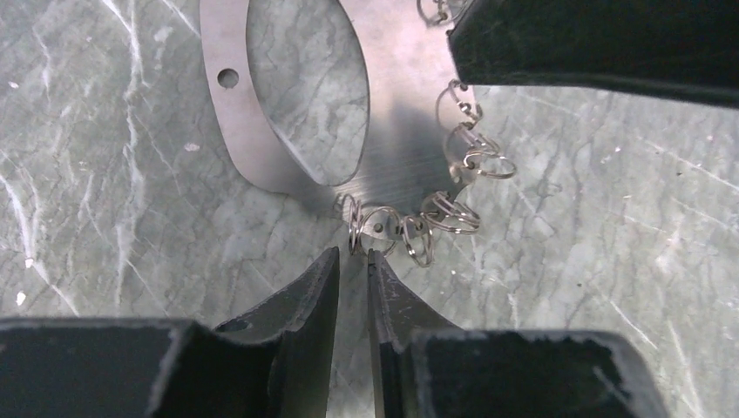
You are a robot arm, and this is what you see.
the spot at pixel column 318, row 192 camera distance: 0.16 meters
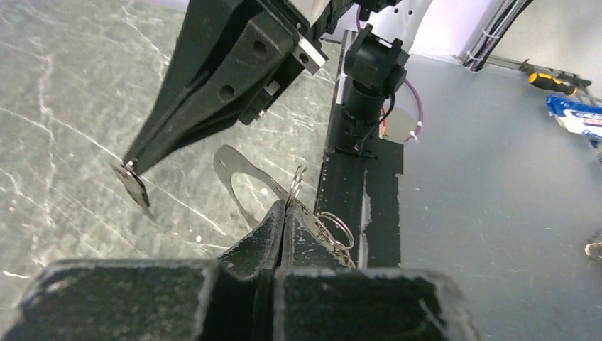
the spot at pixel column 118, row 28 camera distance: 0.61 meters
